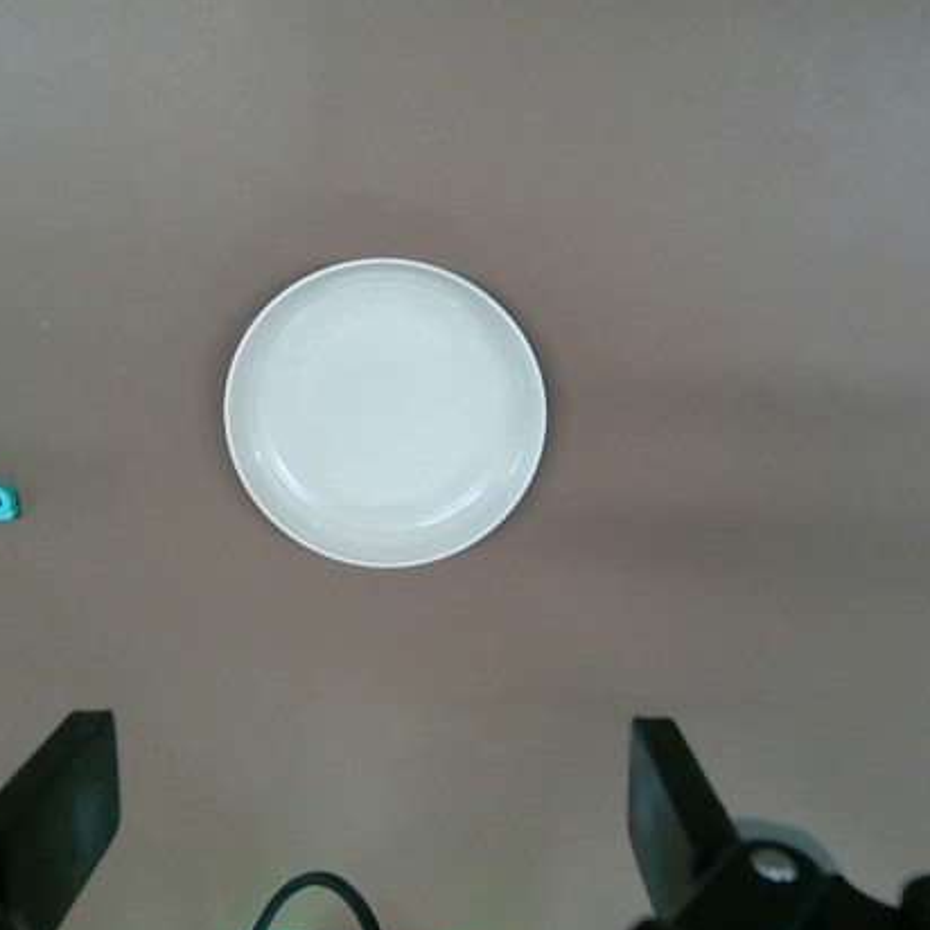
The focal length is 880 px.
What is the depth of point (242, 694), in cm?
62.2
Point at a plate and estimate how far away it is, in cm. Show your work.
Location: (384, 416)
Opposite edges: (224, 413), (545, 413)
Span in pixels = 545 − 224 = 321 px
Real span ≈ 19.9 cm
Distance = focal length × real span / span in pixels = 880 × 19.9 / 321 = 54.6 cm
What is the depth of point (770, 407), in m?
0.56
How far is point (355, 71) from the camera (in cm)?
50.9
